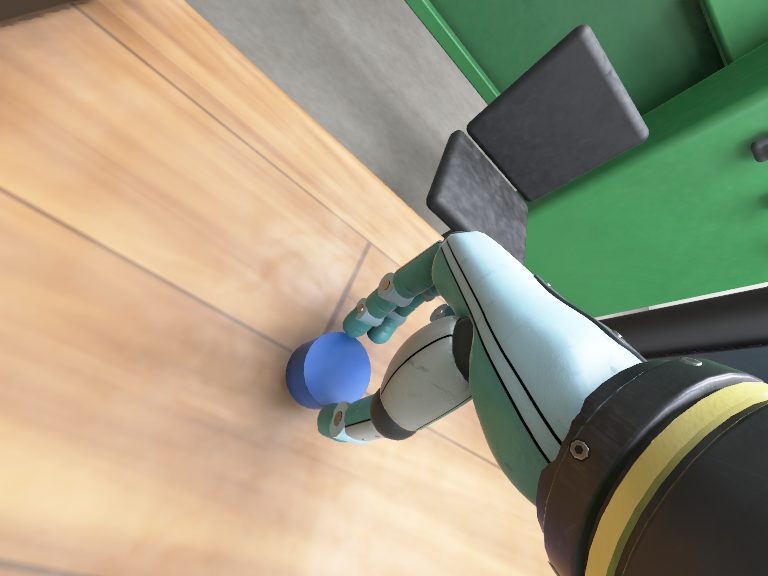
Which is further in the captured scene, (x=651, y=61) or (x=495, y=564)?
(x=651, y=61)

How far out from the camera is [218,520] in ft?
0.50

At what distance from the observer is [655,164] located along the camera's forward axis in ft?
4.34

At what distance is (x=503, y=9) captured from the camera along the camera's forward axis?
146.4 cm

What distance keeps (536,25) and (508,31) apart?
127 millimetres

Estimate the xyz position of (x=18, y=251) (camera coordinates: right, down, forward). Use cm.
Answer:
(-16.9, -1.7, 13.9)

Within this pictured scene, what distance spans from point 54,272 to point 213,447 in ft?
0.38

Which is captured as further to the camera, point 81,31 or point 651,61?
point 651,61

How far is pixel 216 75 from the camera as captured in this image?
9.08 inches

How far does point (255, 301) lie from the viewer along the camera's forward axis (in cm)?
19.6

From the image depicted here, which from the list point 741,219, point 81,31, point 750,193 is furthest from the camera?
point 741,219

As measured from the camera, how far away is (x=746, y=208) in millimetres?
1347

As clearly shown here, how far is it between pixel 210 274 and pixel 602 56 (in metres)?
1.26

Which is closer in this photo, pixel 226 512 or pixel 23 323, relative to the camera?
pixel 23 323

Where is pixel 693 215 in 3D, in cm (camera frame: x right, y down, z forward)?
(148.0, -34.7, 143.9)

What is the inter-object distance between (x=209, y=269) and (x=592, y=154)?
1.37 metres

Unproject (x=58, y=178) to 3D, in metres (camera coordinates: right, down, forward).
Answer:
(-0.168, -0.057, 0.156)

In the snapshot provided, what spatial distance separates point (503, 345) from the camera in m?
0.08

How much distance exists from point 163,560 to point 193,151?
0.23 meters

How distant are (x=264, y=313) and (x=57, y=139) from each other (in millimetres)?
140

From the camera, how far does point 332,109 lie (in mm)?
1571

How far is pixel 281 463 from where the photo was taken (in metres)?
0.18

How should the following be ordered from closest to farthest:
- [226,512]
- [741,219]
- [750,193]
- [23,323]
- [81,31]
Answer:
[23,323] < [226,512] < [81,31] < [750,193] < [741,219]
